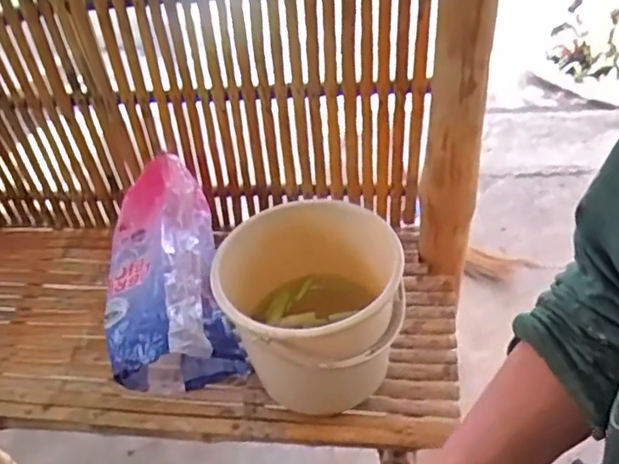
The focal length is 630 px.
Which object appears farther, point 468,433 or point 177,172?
point 177,172

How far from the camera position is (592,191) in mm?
427

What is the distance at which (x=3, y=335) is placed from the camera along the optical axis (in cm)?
135.3

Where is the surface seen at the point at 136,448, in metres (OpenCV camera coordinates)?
(-0.440, 0.549, 1.601)

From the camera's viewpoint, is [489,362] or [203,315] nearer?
[203,315]

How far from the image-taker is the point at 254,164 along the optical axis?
1.447 meters

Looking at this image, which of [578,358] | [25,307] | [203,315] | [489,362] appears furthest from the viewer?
[489,362]

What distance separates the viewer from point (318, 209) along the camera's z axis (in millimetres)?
1139

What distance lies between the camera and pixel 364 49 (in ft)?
4.032

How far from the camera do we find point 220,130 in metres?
1.378

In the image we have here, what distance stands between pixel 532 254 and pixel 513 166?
1.947ft

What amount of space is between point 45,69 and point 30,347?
591 millimetres

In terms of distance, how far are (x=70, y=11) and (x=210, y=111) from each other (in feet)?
1.092

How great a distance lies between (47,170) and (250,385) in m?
0.747

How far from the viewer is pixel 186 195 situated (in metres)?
1.361

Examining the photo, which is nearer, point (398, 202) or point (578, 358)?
point (578, 358)

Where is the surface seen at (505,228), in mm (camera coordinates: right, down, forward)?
(677, -13, 2170)

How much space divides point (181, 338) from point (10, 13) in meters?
0.732

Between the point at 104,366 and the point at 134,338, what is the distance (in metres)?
0.210

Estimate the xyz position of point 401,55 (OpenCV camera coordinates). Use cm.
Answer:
(18.3, -35.2, 123.9)

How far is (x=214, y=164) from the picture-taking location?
143.7cm

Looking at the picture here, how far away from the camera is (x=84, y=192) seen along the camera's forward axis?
151.4 centimetres

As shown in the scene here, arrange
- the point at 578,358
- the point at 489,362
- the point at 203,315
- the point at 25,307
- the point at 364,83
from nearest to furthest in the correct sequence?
1. the point at 578,358
2. the point at 203,315
3. the point at 364,83
4. the point at 25,307
5. the point at 489,362
